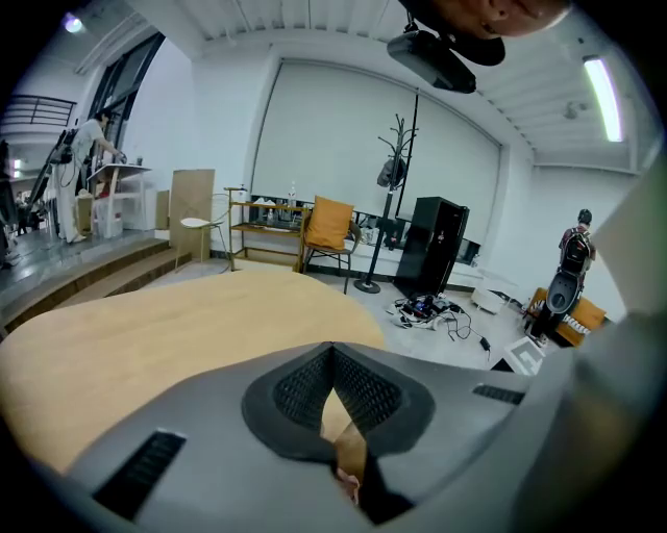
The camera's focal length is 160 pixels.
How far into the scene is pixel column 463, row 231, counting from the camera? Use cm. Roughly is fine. Approximately 128cm.
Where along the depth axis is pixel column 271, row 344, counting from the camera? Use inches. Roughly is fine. Approximately 10in.
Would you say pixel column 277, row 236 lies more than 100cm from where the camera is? Yes.
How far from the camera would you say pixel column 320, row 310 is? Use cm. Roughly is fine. Approximately 38cm.
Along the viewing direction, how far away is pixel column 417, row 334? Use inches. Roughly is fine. Approximately 39in.
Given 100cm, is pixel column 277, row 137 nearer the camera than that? No.
